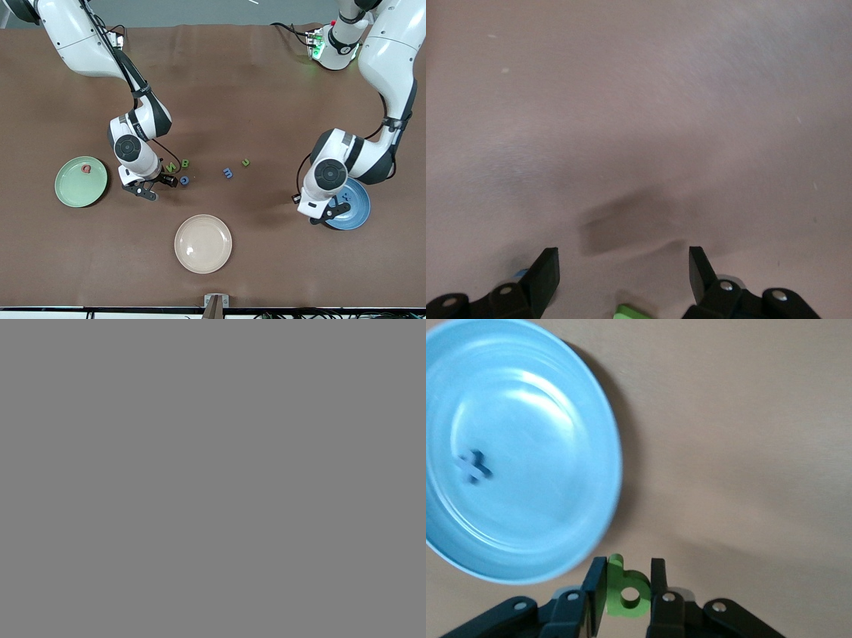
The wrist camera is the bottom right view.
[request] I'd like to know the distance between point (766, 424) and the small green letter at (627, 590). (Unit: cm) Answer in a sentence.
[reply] Taking depth into account, point (766, 424) and the small green letter at (627, 590) are 13.9 cm apart.
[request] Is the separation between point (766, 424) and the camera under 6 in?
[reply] no
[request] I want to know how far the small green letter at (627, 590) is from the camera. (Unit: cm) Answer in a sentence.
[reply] From where the picture was taken, the small green letter at (627, 590) is about 16.1 cm away.
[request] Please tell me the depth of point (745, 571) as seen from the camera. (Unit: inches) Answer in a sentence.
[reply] The distance between the lens and point (745, 571) is 8.5 in.
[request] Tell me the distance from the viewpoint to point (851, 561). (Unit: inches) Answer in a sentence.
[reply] From the lens, point (851, 561) is about 7.9 in away.
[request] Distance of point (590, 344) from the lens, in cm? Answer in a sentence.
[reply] Measured from the camera, point (590, 344) is 21.1 cm away.
